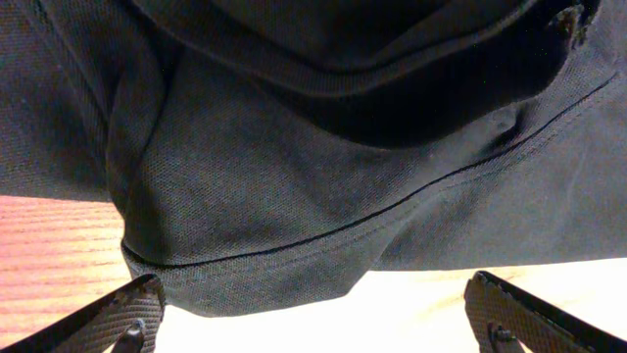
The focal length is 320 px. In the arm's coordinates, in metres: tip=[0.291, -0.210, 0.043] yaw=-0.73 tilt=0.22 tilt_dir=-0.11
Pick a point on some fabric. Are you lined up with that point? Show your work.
Fabric: at (304, 160)
Going straight down, the gripper lands at: (297, 231)
Error right in the image ≈ 0.004 m
Error up in the image ≈ 0.028 m
Image right, in the arm's axes = (cos(yaw), sin(yaw)) = (cos(-0.73), sin(-0.73)) = (0.745, -0.667)
Image up, in the arm's axes = (-sin(yaw), cos(yaw)) = (0.667, 0.745)
Move = error right * image right + error up * image up = 0.004 * (0.745, -0.667) + 0.028 * (0.667, 0.745) = (0.022, 0.018) m
New position = tip + move = (0.291, -0.210) + (0.022, 0.018) = (0.313, -0.192) m
Distance to move = sqrt(0.022^2 + 0.018^2) = 0.028 m
Lined up (within 0.02 m)? 0.028 >= 0.02, so no
